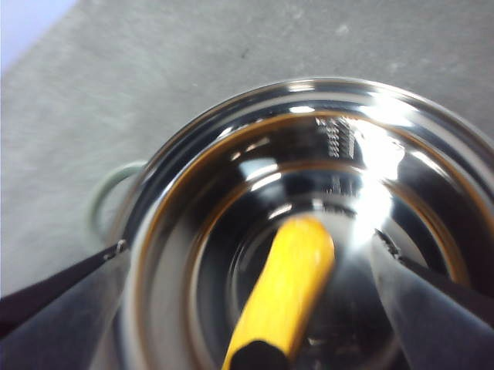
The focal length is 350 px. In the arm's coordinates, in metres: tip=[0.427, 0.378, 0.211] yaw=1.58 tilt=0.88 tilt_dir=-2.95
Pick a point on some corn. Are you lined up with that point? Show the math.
Corn: at (284, 291)
Spot straight below the gripper: (283, 297)
Gap right in the picture ≈ 0.000 m
Gap up in the picture ≈ 0.003 m
Picture right, in the arm's axes = (cos(yaw), sin(yaw)) = (cos(1.58), sin(1.58)) = (-0.009, 1.000)
Picture up, in the arm's axes = (-sin(yaw), cos(yaw)) = (-1.000, -0.009)
Move = gap right · picture right + gap up · picture up = 0.000 · (-0.009, 1.000) + 0.003 · (-1.000, -0.009) = (-0.003, 0.000) m
New position = tip + move = (0.427, 0.378) + (-0.003, 0.000) = (0.424, 0.378) m
Distance to move = √((-0.003)² + 0.000²) = 0.003 m
Lined up (within 0.02 m)? 0.003 < 0.02, so yes
